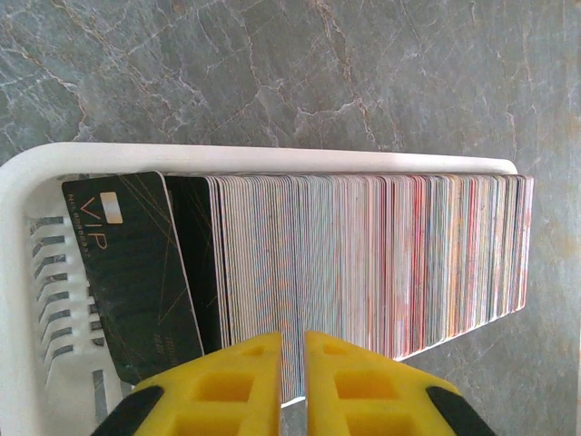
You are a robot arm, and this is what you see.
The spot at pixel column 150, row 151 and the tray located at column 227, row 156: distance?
around 0.025 m
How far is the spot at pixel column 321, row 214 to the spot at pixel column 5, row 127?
around 0.115 m
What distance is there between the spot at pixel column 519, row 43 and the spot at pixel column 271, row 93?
around 0.239 m
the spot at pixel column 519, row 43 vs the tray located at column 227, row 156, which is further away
the spot at pixel column 519, row 43
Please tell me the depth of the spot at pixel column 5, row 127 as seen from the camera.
around 0.123 m
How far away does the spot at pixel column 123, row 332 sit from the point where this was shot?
around 0.127 m
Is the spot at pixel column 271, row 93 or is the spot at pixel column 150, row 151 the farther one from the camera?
the spot at pixel column 271, row 93
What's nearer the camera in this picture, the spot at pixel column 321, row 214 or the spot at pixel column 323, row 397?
the spot at pixel column 323, row 397
